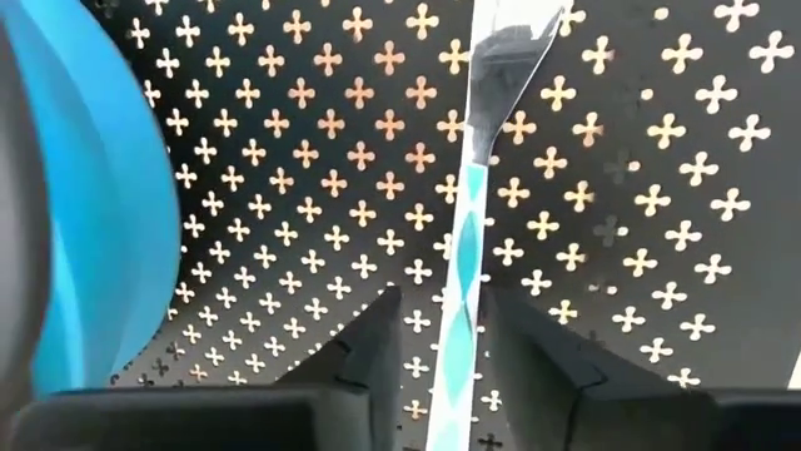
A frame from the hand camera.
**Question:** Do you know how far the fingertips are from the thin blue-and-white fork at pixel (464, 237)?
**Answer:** About 0.019 metres

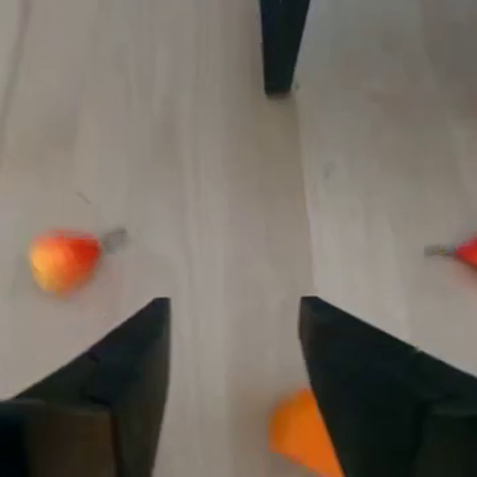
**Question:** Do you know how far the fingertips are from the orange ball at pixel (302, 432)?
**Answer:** About 0.095 metres

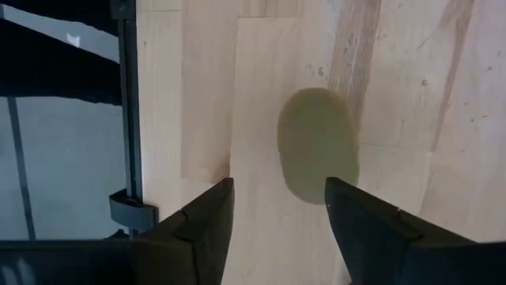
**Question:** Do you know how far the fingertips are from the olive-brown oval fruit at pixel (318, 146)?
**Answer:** About 0.049 metres

